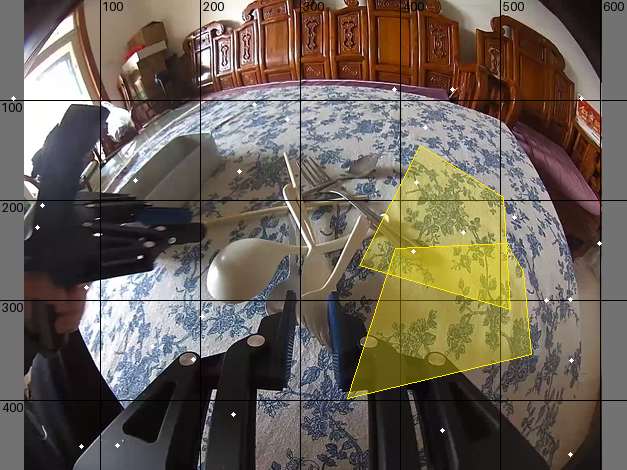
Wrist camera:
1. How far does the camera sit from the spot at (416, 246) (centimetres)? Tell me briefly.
I'd estimate 19.0 centimetres.
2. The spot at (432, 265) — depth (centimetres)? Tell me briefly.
Estimated at 17.9 centimetres.
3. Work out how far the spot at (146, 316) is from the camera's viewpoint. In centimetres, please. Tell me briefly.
About 18.0 centimetres from the camera.
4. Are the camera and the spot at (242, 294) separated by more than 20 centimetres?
no
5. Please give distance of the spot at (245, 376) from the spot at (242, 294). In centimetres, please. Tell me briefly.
roughly 9.8 centimetres
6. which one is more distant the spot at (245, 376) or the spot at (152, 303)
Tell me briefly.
The more distant is the spot at (152, 303).
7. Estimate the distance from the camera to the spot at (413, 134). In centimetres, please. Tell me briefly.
Somewhere near 31.6 centimetres.
